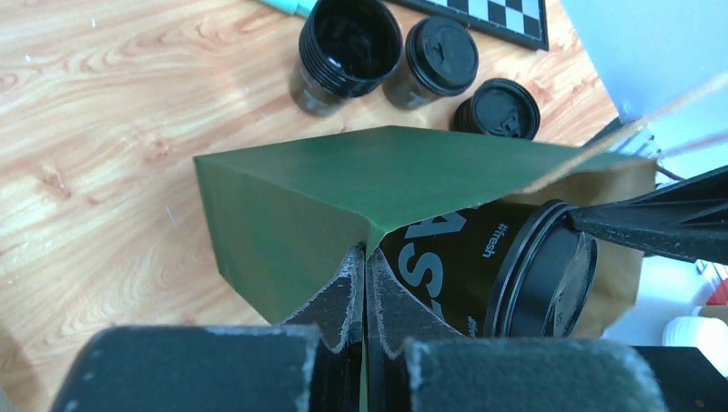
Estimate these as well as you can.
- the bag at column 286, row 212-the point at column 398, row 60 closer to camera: The bag at column 286, row 212
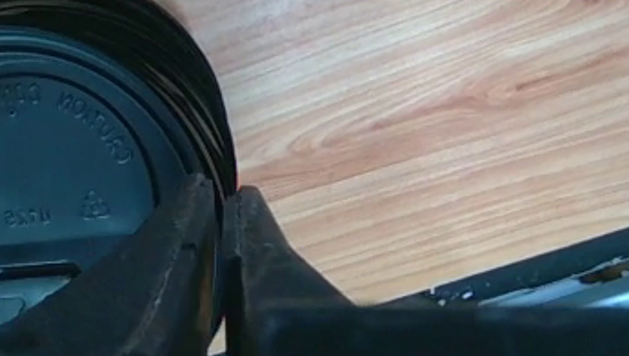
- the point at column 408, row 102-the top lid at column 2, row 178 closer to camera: The top lid at column 2, row 178
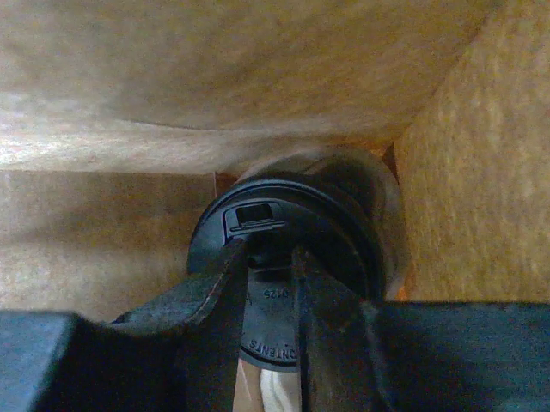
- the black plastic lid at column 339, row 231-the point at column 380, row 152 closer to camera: The black plastic lid at column 339, row 231
